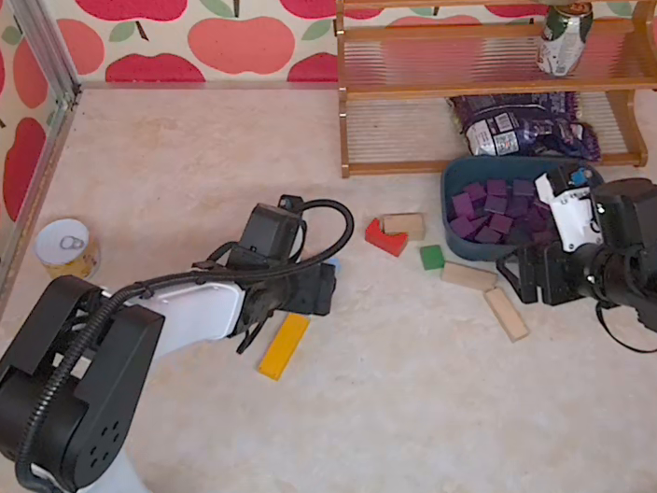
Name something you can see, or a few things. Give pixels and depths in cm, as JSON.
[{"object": "purple wedge brick", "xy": [463, 208], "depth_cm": 104.0}, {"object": "tan wooden long block", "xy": [506, 313], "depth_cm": 94.8}, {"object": "orange wooden shelf rack", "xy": [442, 55], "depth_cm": 121.8}, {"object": "small green white bottle", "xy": [561, 49], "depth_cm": 98.4}, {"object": "tan short block", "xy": [414, 224], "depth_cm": 102.8}, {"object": "purple snack bag", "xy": [496, 123], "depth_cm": 108.3}]
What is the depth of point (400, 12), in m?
1.162
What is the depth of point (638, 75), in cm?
109.2
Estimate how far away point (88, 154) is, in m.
1.147
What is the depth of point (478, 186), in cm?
105.6
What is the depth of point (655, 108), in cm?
120.3
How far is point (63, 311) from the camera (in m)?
0.505
